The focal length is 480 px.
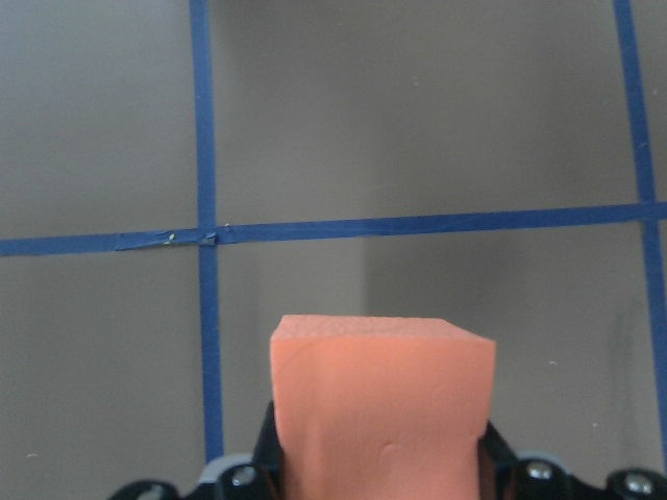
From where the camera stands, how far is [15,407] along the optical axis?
10.35 inches

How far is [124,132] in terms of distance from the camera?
27.3 centimetres

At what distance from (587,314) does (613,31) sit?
0.16 meters

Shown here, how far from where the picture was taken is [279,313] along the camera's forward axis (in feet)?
0.87

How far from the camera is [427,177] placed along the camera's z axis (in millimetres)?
269

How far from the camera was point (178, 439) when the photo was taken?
0.854 ft

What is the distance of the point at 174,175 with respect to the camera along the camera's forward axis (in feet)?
0.89

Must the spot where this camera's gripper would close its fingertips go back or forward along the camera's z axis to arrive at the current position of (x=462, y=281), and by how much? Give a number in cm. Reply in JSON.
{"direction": "forward", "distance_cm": 10.4}

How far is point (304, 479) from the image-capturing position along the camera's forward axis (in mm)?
108

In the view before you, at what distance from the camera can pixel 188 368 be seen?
0.26 m

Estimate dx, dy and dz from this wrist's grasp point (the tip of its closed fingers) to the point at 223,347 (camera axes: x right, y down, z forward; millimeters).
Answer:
(-73, -6, 103)

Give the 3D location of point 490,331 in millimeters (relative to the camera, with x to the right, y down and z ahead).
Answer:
(84, 43, 263)

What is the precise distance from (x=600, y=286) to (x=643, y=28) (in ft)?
0.49

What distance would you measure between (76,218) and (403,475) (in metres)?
0.23

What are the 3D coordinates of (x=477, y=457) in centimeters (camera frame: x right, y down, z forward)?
(3.7, 5.3, 12.3)

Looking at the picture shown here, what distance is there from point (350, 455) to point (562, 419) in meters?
0.18

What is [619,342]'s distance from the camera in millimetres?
262

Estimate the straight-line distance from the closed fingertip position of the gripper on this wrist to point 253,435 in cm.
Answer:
12.2

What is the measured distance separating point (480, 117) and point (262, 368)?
0.606 ft

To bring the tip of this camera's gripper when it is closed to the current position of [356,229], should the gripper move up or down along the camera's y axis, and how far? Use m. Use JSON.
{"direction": "up", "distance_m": 0.070}

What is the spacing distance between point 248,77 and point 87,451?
0.22 m

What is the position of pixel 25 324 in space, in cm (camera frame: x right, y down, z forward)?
(-17.1, 4.0, 26.6)
